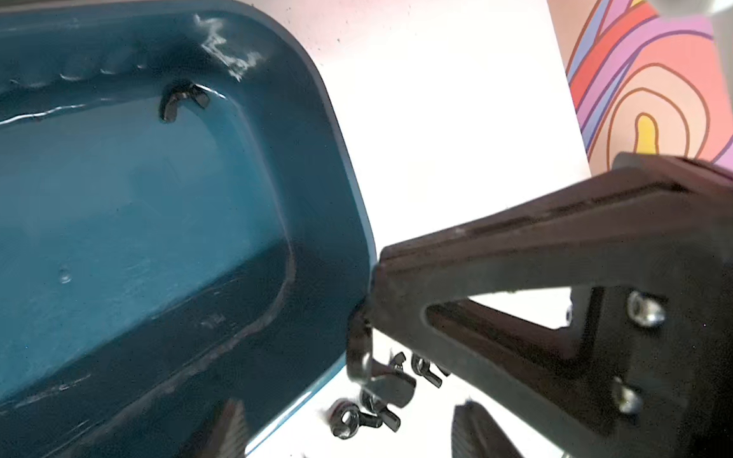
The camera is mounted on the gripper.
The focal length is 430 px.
Query: From the camera's point of view, which is nearer: the point at column 356, row 240 or the point at column 595, row 349? Answer in a sentence.
Result: It looks like the point at column 595, row 349 is nearer.
Query: distance from camera to the point at column 566, row 120? Tell me briefly.
Result: 20.5 in from the camera.
Query: In the actual world, the point at column 608, row 385 is how far from the point at column 697, row 126? Tell me briefly.
Result: roughly 22.0 in
Query: What's the depth to the point at column 608, row 385? Answer in a sentence.
Result: I'd estimate 4.3 in.
Query: camera to the point at column 710, row 8 distance pls
Tell me briefly.
Result: Roughly 3.4 in from the viewpoint.
Query: Say the depth of the point at column 697, row 126. Tell me briefly.
Result: Somewhere near 20.6 in.
